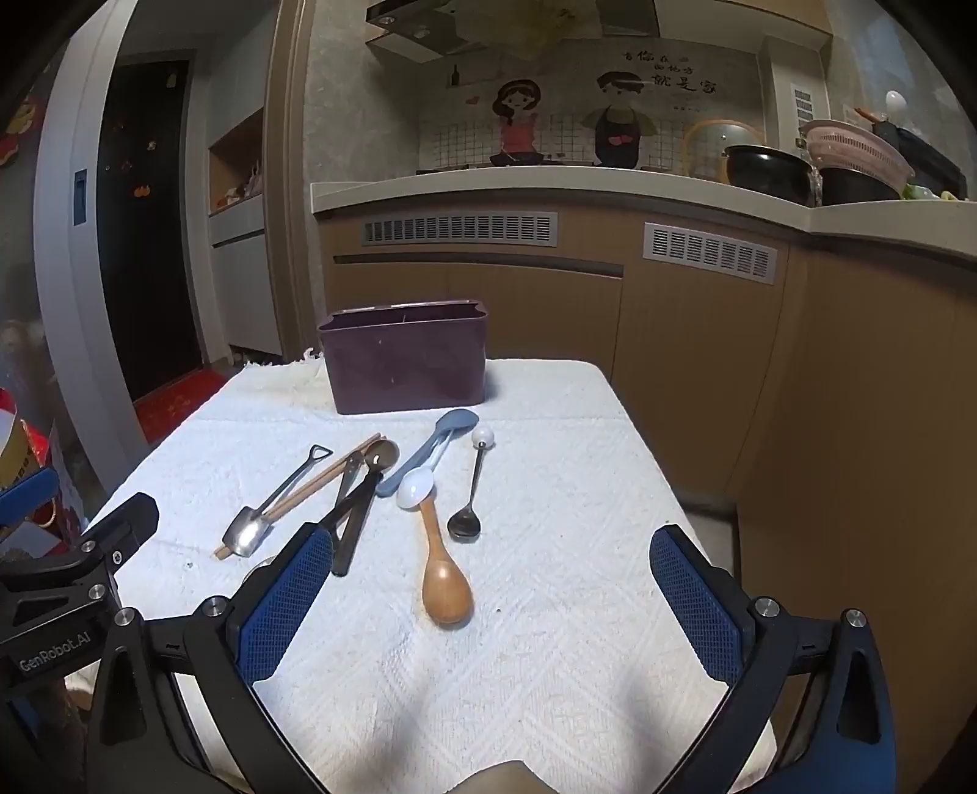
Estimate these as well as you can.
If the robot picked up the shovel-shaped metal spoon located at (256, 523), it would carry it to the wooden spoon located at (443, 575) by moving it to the right in the frame.
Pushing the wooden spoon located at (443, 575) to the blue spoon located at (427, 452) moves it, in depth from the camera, farther
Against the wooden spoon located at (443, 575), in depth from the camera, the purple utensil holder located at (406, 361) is farther.
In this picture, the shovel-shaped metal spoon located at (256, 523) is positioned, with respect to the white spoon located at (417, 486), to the left.
